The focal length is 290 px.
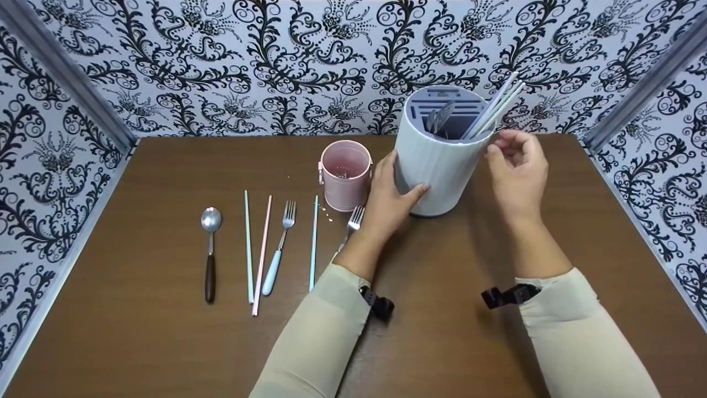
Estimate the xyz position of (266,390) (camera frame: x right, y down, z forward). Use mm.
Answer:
(-107, 242, 361)

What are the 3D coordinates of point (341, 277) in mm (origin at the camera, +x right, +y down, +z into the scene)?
(-16, 119, 422)

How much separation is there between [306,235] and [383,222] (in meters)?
0.179

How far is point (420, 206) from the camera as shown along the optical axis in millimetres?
559

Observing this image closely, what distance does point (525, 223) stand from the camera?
393 mm

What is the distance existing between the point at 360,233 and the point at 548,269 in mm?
260

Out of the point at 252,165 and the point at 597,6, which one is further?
the point at 252,165

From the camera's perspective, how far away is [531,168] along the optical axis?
0.395m

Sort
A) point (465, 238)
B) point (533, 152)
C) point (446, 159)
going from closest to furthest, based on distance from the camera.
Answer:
point (533, 152)
point (446, 159)
point (465, 238)

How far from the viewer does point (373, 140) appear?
73.1 centimetres

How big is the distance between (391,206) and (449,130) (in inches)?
6.42

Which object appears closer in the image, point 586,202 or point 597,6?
point 597,6

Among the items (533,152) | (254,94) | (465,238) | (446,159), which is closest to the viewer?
(533,152)

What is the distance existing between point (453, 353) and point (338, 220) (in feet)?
1.007

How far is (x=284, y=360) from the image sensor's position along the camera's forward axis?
374 mm

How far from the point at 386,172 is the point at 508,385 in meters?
0.370

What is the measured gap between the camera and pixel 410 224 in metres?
0.587

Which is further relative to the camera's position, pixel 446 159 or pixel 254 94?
pixel 254 94

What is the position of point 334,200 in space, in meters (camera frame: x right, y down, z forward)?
(-0.036, 0.009, 0.584)

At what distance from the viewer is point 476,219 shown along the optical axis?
23.35 inches

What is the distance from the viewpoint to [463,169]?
0.480 meters

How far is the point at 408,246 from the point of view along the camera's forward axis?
0.564 meters

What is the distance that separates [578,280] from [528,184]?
135 mm
